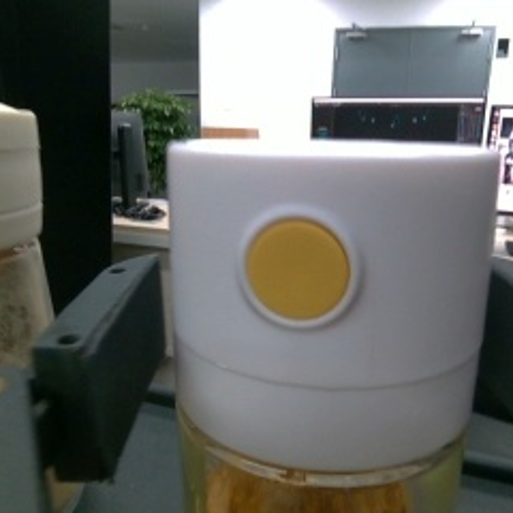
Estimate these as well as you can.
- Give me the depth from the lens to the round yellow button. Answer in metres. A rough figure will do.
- 0.06 metres
